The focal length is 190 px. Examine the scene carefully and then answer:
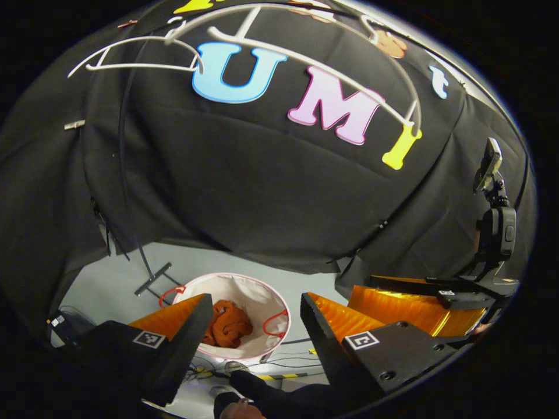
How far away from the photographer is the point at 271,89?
0.53m

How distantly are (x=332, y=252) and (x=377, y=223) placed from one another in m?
0.40

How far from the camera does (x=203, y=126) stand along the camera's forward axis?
1.963 feet

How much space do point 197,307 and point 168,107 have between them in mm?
743

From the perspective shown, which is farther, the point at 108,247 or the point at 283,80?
the point at 108,247

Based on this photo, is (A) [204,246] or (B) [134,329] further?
(A) [204,246]

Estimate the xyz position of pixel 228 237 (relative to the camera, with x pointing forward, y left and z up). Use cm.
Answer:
(108.6, 30.7, -19.5)

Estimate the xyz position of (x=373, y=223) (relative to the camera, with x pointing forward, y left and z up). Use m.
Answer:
(1.062, -0.592, -0.093)

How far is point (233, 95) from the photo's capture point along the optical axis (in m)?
0.52

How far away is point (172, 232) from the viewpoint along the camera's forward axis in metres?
1.08

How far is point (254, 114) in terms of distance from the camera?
59.3 cm

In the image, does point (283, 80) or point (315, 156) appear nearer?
point (283, 80)

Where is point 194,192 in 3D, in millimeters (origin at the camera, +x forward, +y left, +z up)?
(822, 406, 93)

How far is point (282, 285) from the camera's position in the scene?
1.17m

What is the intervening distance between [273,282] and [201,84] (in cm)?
129.1

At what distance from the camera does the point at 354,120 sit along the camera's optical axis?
0.63 metres

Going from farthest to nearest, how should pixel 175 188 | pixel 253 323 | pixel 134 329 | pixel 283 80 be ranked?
pixel 175 188 > pixel 253 323 > pixel 283 80 > pixel 134 329

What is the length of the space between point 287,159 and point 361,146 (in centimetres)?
33.9

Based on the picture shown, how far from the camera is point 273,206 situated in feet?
3.01

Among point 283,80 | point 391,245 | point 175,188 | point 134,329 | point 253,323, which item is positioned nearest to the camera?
point 134,329

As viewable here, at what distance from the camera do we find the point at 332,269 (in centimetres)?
139.6

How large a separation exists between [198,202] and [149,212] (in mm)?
356

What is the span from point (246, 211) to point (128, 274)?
2.834 ft
